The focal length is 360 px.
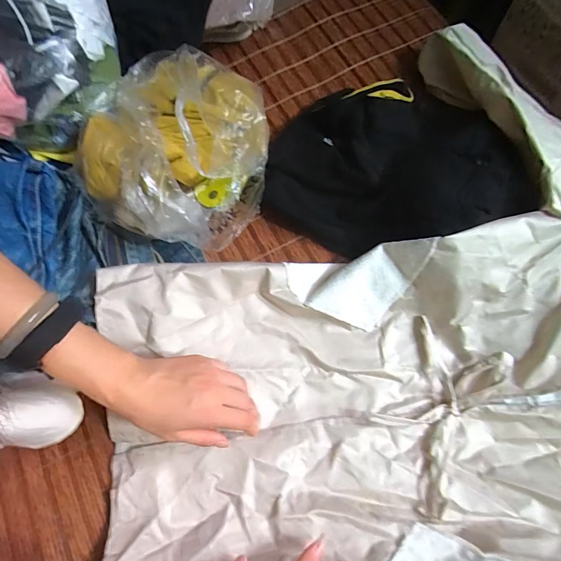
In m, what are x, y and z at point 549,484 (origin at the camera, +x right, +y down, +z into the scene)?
(0.298, 0.226, 0.398)

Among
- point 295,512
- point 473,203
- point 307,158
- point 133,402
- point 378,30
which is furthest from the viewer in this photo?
point 378,30

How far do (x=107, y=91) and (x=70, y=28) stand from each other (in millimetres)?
79

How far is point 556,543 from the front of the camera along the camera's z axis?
1.195 ft

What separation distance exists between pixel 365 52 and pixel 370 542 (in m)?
0.736

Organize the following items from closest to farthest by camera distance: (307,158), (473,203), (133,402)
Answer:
(133,402), (473,203), (307,158)

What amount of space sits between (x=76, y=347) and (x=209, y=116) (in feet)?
1.197

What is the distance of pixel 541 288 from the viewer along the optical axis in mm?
446

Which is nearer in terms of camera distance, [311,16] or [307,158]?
[307,158]

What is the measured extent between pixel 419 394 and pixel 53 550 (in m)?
0.491

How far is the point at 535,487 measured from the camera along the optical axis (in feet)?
1.300

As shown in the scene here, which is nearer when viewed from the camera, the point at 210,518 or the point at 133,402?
the point at 133,402

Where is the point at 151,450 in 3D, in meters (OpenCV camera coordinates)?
(-0.163, 0.215, 0.459)

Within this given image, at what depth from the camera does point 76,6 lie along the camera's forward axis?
0.477 meters

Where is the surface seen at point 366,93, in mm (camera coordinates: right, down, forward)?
(126, -272, 521)

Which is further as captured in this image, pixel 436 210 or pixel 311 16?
pixel 311 16

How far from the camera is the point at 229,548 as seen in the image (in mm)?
403

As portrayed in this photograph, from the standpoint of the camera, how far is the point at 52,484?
461 mm

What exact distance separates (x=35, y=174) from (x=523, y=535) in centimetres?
68.2

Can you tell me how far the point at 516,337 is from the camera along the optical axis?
1.500 feet

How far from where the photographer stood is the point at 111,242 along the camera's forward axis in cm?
51.5

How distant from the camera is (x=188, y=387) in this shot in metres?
0.372

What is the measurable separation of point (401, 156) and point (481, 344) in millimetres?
282
